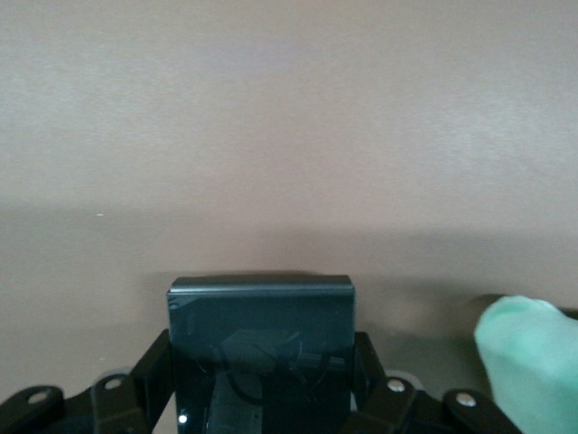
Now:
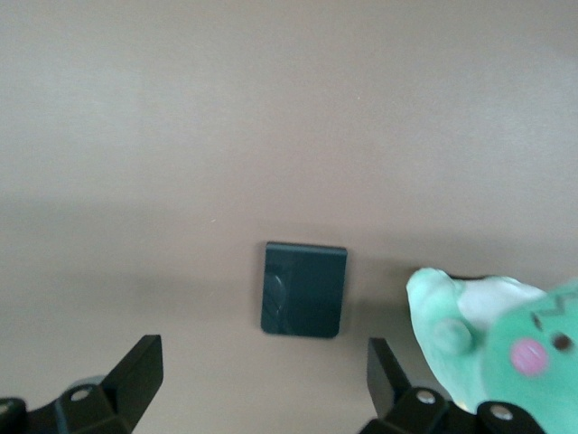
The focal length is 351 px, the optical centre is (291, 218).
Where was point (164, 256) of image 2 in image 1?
[5, 287]
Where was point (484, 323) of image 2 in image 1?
out of view
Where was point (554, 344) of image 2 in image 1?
out of view
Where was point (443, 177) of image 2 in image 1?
[540, 126]
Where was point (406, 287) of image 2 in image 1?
[475, 333]
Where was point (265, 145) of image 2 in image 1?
[200, 62]
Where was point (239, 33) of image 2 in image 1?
out of view
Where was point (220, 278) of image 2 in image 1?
[120, 328]
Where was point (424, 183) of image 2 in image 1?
[506, 138]
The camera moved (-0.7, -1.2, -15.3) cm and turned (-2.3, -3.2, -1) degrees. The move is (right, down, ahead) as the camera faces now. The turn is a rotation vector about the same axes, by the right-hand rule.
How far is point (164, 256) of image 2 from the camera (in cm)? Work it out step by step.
In image 1: (5, 287)
Lens distortion: small
Without the rotation = (5, 287) rotated by (2.3, 3.2, 1) degrees = (37, 265)
Parallax in x = 37 − 164 = -127 px
Pixels from centre = 37 − 291 = -254 px
Depth = (focal length × move right − pixels from centre × move ahead) / parallax = (351 × (-0.7) − (-254) × (-15.3)) / (-127) = (-245.7 − 3886.2) / (-127) = -4131.9 / (-127) = 32.5 cm
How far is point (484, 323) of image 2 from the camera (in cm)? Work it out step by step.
In image 1: out of view, so can't triangulate
Estimated depth ≈ 22.4 cm
